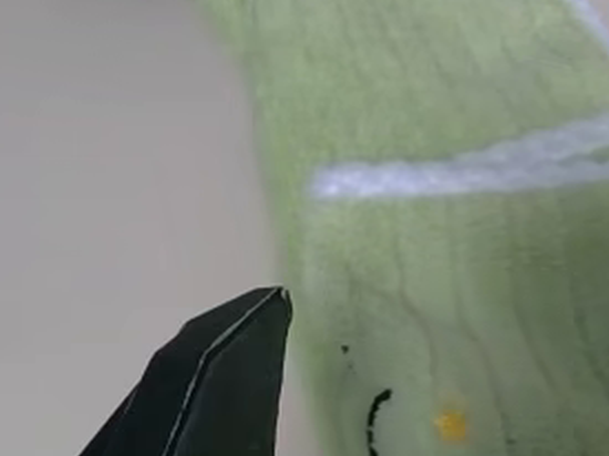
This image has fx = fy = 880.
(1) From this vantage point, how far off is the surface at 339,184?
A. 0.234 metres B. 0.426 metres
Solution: A
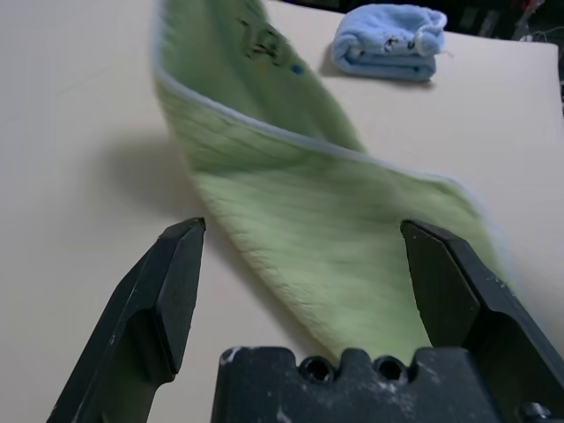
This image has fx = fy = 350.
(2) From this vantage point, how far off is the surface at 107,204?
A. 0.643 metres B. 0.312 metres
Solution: B
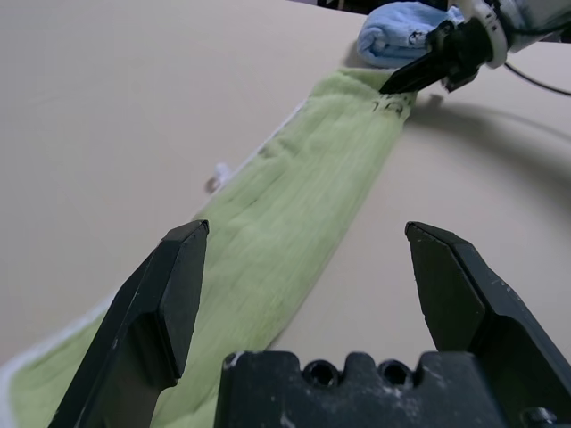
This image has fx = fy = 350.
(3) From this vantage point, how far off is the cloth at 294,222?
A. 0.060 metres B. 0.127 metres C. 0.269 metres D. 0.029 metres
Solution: C
